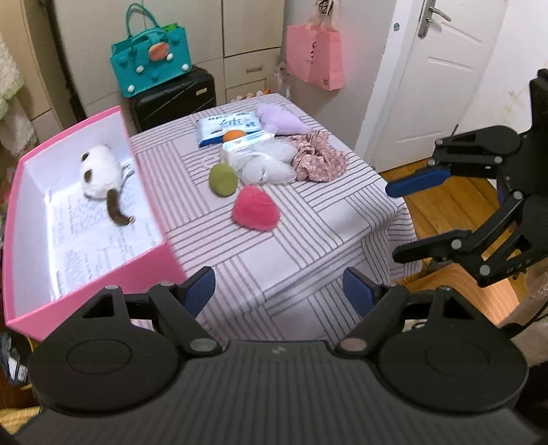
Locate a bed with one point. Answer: The camera can't see the bed from here.
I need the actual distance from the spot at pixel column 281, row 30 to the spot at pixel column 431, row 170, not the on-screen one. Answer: 1.32 m
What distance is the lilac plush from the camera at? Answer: 0.43 m
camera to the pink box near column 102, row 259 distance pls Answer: 0.28 m
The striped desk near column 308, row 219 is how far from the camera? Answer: 0.35 m
